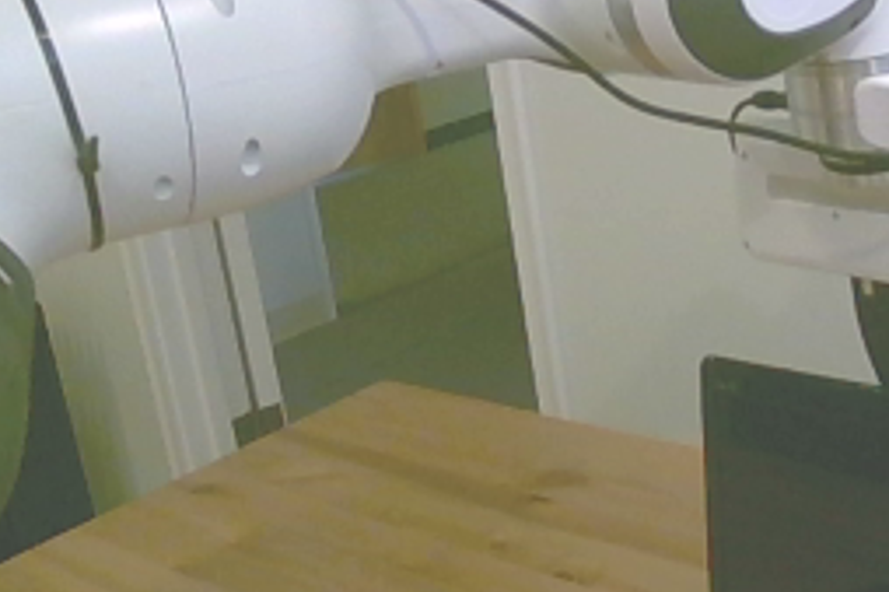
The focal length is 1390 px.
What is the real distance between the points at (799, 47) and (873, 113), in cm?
6.9
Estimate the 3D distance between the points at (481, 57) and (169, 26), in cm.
21.9
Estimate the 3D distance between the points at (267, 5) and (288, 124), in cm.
4.1
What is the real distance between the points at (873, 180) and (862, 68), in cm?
7.0
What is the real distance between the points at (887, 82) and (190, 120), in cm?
32.6
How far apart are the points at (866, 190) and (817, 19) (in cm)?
13.3
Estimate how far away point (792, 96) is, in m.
0.68
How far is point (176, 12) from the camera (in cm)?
45.2
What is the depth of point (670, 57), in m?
0.61
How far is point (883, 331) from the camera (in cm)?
73.1
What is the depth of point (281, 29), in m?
0.47
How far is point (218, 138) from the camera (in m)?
0.46
